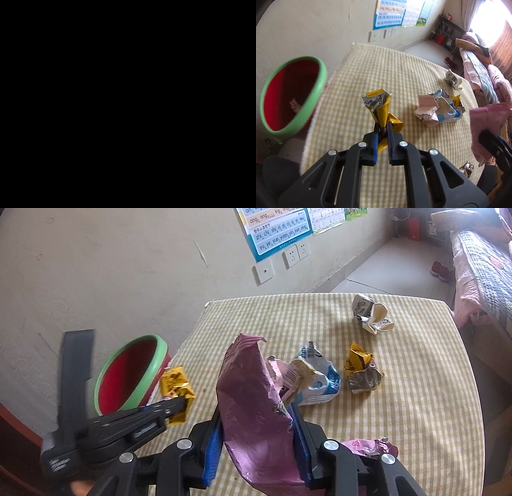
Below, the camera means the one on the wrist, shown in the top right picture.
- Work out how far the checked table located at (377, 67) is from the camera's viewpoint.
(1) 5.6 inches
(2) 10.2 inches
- (2)
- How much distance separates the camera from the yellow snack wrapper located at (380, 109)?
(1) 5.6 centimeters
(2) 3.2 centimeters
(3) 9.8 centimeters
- (3)
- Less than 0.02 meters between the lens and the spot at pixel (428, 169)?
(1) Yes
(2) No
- (2)
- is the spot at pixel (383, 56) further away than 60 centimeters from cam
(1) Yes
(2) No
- (2)
